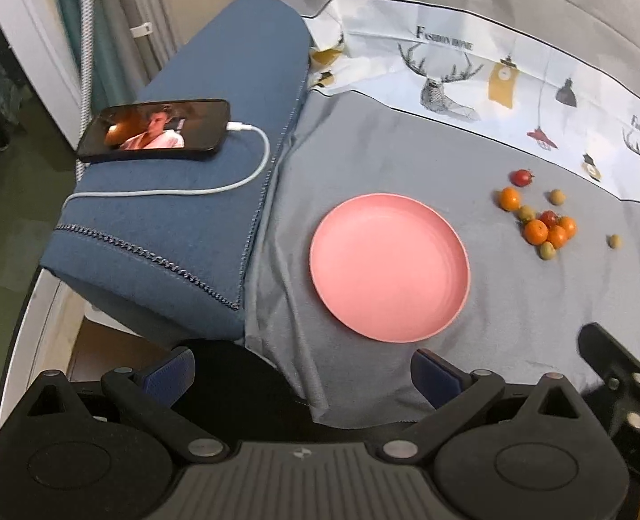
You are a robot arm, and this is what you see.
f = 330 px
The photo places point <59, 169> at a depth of 878 millimetres.
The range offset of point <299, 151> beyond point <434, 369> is 346 millimetres.
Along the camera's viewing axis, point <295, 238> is 401 millimetres out.
